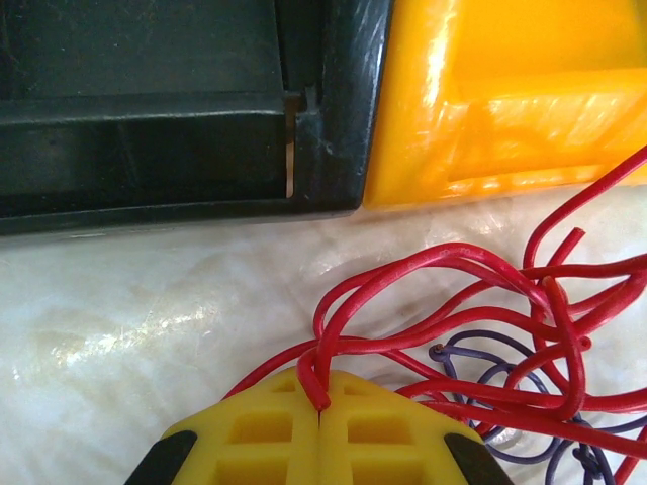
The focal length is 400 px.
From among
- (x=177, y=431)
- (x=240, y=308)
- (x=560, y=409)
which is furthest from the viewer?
(x=240, y=308)

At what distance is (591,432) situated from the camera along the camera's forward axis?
0.081 metres

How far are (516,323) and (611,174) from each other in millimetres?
42

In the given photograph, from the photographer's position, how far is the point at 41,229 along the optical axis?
0.247 feet

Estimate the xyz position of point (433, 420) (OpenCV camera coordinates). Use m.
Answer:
(0.020, 0.030, 0.068)

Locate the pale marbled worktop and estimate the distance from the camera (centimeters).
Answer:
(152, 303), 10.6 centimeters

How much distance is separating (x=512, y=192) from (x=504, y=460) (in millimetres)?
81

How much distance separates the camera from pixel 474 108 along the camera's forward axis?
72 mm

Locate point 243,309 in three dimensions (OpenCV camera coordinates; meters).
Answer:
(-0.020, 0.018, 0.109)

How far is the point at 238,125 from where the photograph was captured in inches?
2.74

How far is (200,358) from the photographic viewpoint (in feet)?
0.350

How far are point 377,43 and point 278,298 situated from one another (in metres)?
0.071

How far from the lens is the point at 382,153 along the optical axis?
7.4cm

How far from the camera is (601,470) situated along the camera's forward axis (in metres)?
0.113

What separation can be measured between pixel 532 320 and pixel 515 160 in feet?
0.139

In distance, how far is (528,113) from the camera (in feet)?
0.251

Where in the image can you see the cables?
(551, 318)

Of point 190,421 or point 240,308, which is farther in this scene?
point 240,308

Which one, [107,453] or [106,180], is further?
[107,453]

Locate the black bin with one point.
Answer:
(152,101)

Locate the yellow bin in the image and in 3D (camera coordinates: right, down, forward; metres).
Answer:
[505, 91], at (0.035, -0.029, 0.073)
